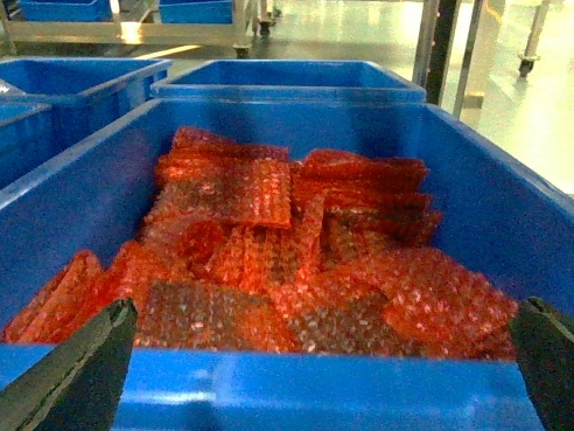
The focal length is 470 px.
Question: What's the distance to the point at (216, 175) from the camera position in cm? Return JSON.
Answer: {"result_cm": 50.4}

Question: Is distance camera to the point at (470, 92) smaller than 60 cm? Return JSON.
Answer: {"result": false}

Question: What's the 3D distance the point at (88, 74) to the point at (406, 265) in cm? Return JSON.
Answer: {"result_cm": 90.8}

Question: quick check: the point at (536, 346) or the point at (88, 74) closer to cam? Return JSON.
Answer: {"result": "point at (536, 346)"}

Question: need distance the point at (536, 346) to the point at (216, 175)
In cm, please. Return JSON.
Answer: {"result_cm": 43.4}

